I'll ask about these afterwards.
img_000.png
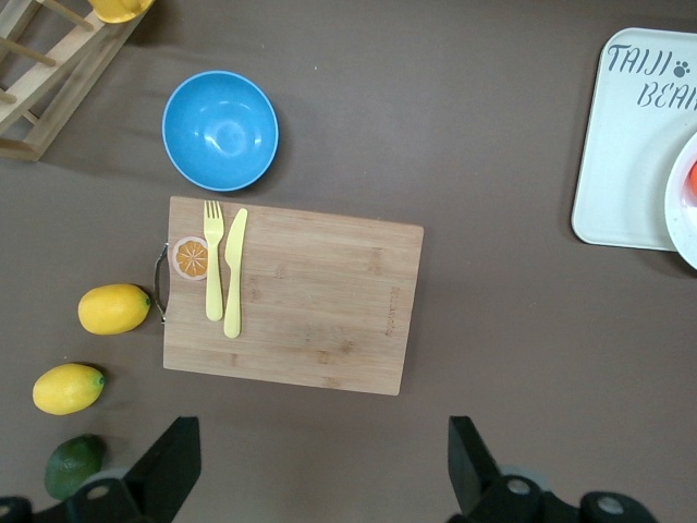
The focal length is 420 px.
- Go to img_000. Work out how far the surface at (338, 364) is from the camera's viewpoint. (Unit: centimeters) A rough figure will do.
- 58 cm
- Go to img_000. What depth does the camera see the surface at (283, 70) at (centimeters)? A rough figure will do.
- 53 cm
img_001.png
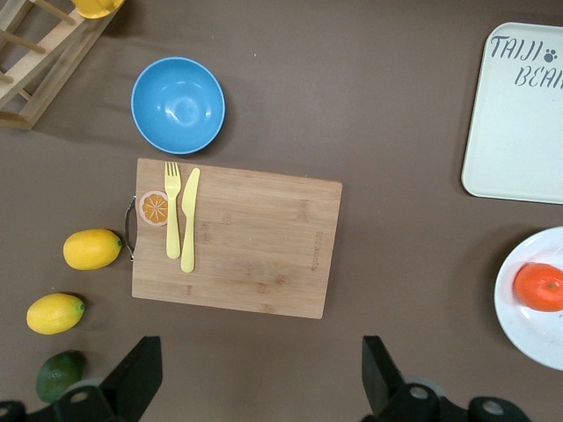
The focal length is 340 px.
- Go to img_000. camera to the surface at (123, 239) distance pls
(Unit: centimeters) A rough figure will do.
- 57 cm
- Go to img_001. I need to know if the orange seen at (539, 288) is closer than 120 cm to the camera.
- yes
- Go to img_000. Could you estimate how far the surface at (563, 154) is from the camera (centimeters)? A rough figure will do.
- 55 cm
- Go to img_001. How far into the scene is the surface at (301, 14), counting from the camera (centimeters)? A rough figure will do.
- 52 cm
